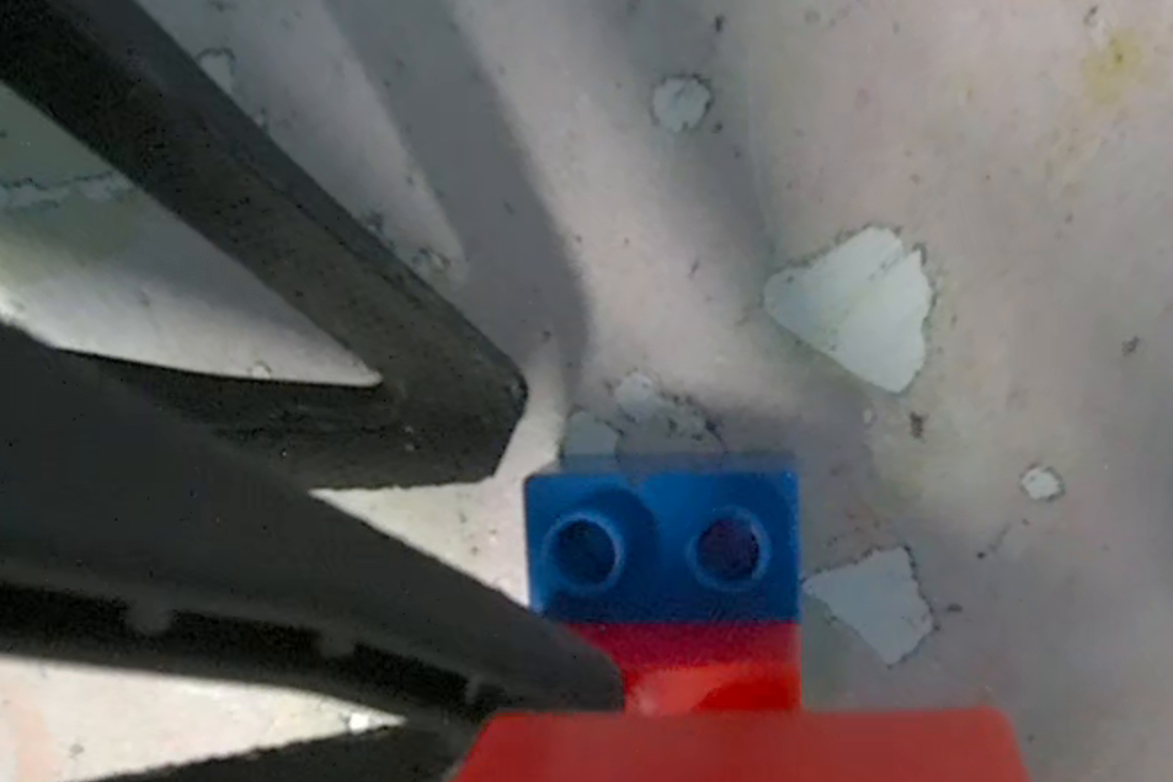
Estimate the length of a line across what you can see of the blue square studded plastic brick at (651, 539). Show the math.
Actual size ≈ 3.1 cm
Opposite edges: (526, 539), (798, 539)
Apparent size = 798 - 526 = 272 px
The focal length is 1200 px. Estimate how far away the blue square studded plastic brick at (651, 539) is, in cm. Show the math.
Distance = focal length * actual size / apparent size = 1200 * 3.1 / 272 = 13.7 cm
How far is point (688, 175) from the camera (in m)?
0.148
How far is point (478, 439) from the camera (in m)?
0.140
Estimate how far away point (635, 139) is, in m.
0.148
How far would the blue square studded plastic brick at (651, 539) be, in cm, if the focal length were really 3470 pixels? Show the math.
Distance = focal length * actual size / apparent size = 3470 * 3.1 / 272 = 39.5 cm
